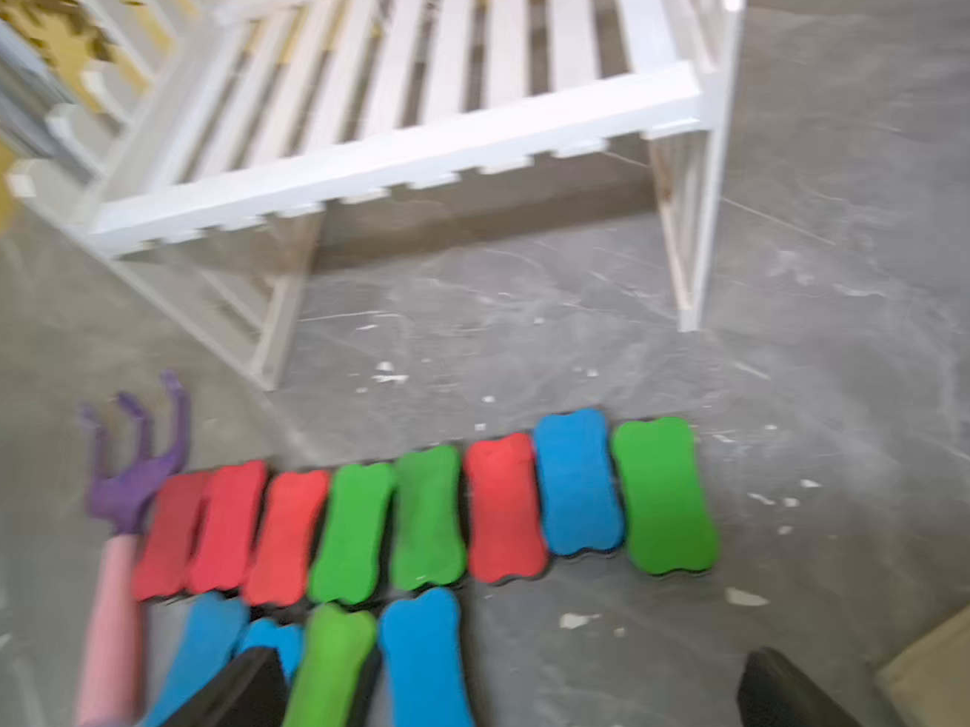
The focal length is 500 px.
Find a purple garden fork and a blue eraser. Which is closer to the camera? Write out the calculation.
Purple garden fork: at (118, 496), depth ≈ 33.4 cm
Blue eraser: at (420, 629), depth ≈ 23.7 cm
Compare the depths: 23.7 < 33.4
Answer: blue eraser
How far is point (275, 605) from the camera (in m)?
0.269
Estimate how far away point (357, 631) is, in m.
0.243
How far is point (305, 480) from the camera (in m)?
0.290
